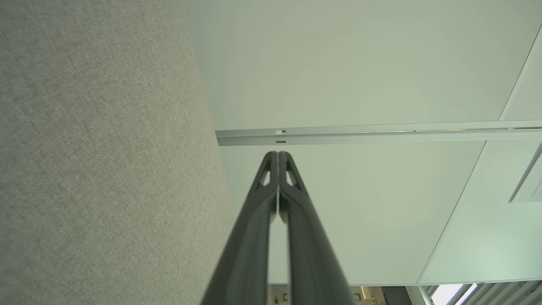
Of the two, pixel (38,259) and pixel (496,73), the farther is pixel (496,73).
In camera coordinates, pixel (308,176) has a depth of 84.3cm.
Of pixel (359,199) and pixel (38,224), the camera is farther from pixel (359,199).
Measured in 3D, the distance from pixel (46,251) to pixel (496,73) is 96.0cm.
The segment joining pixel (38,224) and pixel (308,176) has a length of 78.0cm.
